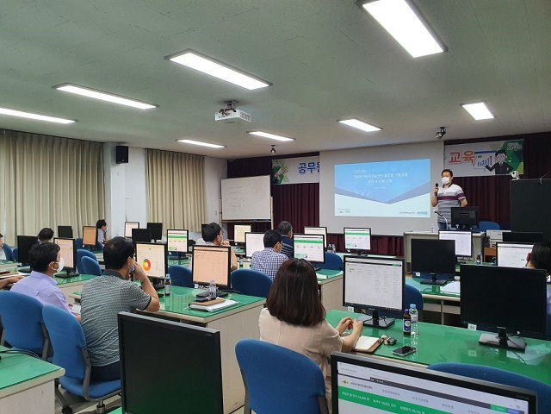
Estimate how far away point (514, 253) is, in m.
3.959
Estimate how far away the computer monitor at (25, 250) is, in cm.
511.3
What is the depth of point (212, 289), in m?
3.413
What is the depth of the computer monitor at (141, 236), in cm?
693.4
